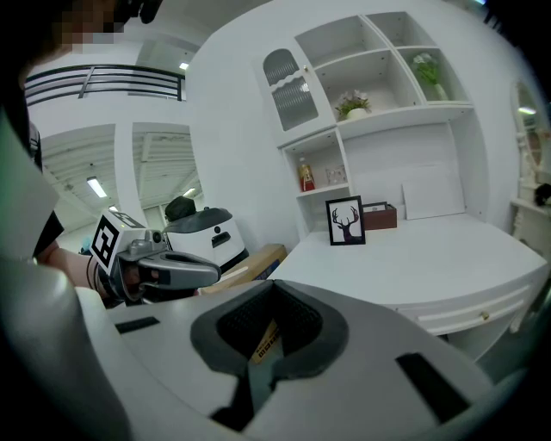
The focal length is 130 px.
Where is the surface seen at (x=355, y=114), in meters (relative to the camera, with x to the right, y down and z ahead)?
(0.362, -0.478, 0.453)

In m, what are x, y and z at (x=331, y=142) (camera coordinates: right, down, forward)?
(0.294, -0.400, 0.609)

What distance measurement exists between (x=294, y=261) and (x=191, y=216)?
2.599 ft

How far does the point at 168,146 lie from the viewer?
6.321ft

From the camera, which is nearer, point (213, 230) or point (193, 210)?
point (213, 230)

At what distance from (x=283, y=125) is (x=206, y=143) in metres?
1.20

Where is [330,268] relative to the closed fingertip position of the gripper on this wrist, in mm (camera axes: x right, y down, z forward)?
(192, 121, 309)

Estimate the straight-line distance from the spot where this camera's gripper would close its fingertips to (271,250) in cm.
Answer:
83.1

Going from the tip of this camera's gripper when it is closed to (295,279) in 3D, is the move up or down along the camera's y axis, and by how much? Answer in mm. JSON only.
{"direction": "down", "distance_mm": 153}

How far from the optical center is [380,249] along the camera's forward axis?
1.350 ft

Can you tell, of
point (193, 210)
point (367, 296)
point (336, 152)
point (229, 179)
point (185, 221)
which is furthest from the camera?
point (229, 179)

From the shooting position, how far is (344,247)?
508 millimetres

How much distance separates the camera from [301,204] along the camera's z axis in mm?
702

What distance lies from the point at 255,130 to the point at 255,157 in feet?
0.70

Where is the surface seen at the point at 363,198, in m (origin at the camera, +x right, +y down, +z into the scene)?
(0.513, -0.113, 0.683)

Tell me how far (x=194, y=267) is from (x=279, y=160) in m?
0.88

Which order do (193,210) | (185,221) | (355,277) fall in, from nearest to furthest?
(355,277) → (185,221) → (193,210)

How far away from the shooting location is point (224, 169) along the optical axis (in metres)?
1.21

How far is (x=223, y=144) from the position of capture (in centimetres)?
113.2

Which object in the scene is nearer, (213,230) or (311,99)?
(311,99)

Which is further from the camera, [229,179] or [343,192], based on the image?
[229,179]

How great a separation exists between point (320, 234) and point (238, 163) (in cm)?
90.2

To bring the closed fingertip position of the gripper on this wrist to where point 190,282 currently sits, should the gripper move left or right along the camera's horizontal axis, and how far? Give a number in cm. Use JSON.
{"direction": "left", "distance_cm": 9.2}

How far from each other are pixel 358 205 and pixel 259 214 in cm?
77.7

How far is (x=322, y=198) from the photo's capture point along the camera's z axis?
808mm

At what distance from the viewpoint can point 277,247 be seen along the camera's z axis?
3.080 feet

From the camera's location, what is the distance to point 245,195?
113.3cm
